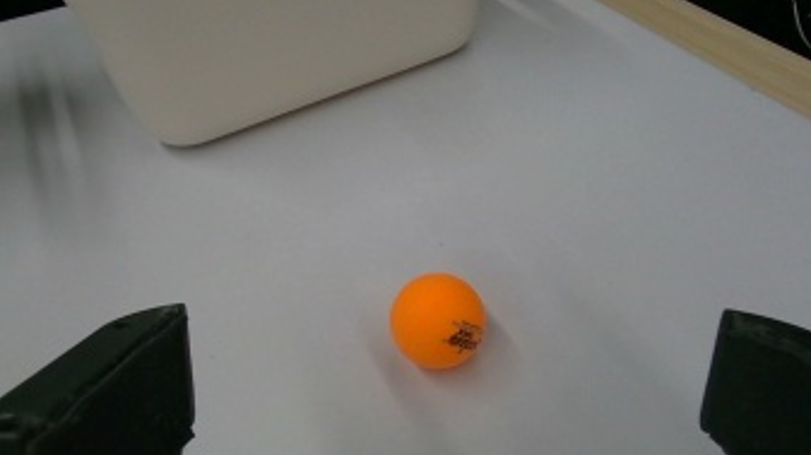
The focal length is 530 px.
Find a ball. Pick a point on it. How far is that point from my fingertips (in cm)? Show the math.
Where the fingertips would meet: at (435, 312), depth ≈ 11.2 cm
Ball: at (439, 321), depth ≈ 20.6 cm
Forward = object depth - fingertip depth = 20.6 - 11.2 = 9.4 cm
Right of the fingertips ≈ 0.9 cm
Down from the fingertips ≈ 0.9 cm
Total distance = √(forward² + right² + down²) = √(9.4² + 0.9² + 0.9²) = 9.5 cm
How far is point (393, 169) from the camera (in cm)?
31.2
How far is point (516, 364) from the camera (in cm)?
23.0
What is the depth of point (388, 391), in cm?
22.8
